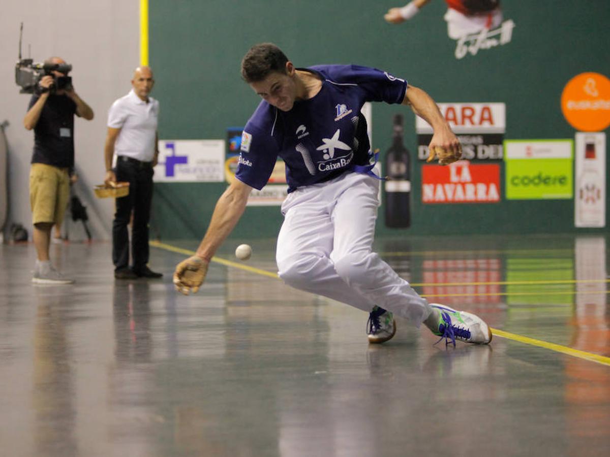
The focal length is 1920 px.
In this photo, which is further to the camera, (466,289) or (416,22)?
(416,22)

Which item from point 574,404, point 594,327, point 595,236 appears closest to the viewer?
point 574,404

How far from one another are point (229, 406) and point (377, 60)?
23.4m

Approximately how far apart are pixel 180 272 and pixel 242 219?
858 inches

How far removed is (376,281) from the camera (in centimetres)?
807

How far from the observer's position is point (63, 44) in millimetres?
28852

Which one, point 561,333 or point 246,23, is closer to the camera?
point 561,333

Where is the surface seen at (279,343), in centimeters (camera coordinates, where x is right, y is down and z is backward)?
(-12, 54, -904)

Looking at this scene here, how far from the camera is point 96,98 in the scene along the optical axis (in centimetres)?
2880

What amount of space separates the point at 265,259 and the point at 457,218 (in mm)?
9622

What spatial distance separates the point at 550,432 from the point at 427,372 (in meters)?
1.91

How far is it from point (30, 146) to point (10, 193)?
77cm

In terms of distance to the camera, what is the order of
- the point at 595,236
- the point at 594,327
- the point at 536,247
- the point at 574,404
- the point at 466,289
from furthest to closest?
the point at 595,236
the point at 536,247
the point at 466,289
the point at 594,327
the point at 574,404

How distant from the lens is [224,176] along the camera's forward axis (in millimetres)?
29220

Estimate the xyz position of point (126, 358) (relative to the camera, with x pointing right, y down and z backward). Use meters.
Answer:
(-0.77, 0.56, -8.32)

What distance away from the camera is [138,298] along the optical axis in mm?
13018

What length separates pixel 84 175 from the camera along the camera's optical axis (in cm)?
2880

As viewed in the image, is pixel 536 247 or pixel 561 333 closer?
pixel 561 333

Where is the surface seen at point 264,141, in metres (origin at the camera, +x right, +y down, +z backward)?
(-0.17, -0.37, -8.19)

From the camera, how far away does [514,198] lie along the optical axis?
29760mm

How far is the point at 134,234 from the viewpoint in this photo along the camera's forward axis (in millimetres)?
16130

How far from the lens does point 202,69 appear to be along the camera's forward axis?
29136mm

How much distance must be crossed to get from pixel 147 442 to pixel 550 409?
1387mm
